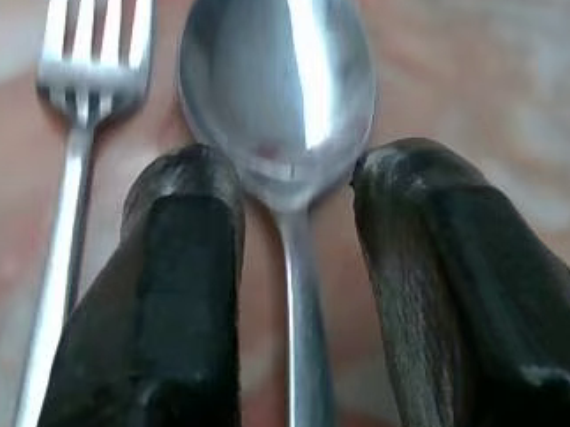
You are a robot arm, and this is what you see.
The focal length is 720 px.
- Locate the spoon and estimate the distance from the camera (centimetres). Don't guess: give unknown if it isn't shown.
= <276, 73>, 15 cm
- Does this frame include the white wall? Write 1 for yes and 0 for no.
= 0
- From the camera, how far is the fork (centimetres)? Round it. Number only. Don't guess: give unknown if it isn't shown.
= 16
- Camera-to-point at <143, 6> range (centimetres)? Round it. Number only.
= 16
